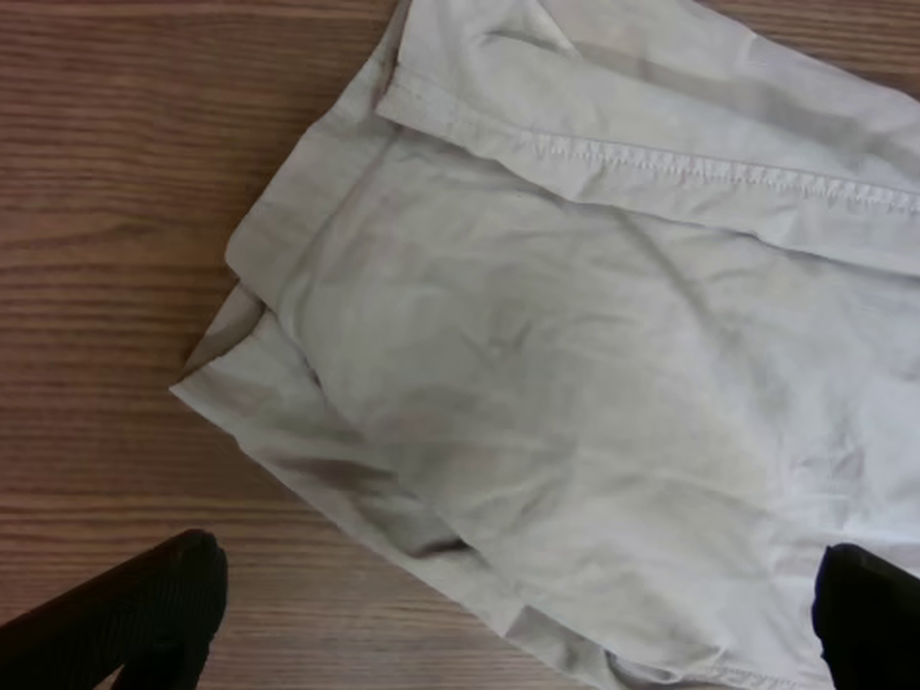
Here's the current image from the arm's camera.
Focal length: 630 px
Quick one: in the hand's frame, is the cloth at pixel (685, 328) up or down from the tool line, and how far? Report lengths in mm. It's 50 millimetres down in the gripper's frame.
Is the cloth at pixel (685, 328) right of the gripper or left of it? Right, as far as I can tell.
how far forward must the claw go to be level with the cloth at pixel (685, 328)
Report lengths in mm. That'd be 199 millimetres.
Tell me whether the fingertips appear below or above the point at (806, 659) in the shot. In the shot, the fingertips are above the point at (806, 659).
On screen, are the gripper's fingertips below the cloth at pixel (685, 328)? Yes.
